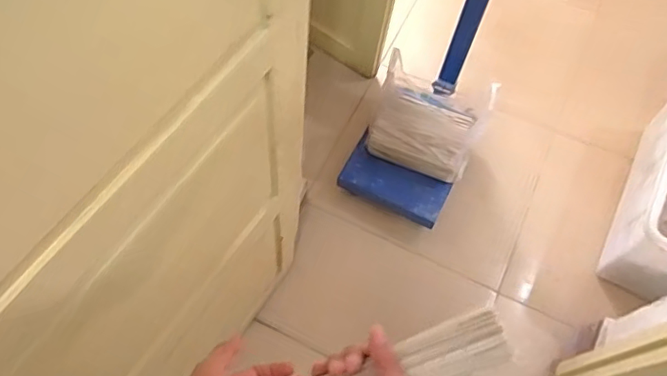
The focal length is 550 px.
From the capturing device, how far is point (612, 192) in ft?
5.931

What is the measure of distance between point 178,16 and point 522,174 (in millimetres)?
1469

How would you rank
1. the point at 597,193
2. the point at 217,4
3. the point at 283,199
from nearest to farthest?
the point at 217,4
the point at 283,199
the point at 597,193

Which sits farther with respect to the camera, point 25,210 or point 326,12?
point 326,12

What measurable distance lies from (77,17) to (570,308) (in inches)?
61.47

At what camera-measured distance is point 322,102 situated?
1.814 meters

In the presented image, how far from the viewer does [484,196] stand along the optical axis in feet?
5.665

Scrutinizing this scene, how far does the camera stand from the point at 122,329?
769 millimetres

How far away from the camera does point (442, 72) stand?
179.6 cm

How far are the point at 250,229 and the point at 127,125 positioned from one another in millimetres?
567

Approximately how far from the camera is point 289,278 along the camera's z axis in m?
1.623

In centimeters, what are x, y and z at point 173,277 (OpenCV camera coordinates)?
(-25.2, 14.0, 83.2)

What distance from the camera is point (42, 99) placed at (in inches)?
15.90

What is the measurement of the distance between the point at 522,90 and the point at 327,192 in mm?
947

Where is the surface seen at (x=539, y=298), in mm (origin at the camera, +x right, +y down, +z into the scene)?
(563, 306, 1640)

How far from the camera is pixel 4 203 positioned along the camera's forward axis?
1.427 ft

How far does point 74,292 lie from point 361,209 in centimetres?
114.4

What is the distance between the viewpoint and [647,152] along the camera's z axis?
180.8 centimetres

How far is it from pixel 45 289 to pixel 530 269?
1.425 m

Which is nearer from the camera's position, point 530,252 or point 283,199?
point 283,199

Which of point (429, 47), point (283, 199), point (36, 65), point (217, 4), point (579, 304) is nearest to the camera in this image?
point (36, 65)

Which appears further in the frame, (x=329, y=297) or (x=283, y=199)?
(x=329, y=297)

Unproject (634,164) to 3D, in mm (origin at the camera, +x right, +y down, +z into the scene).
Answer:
(906, -75, 1825)
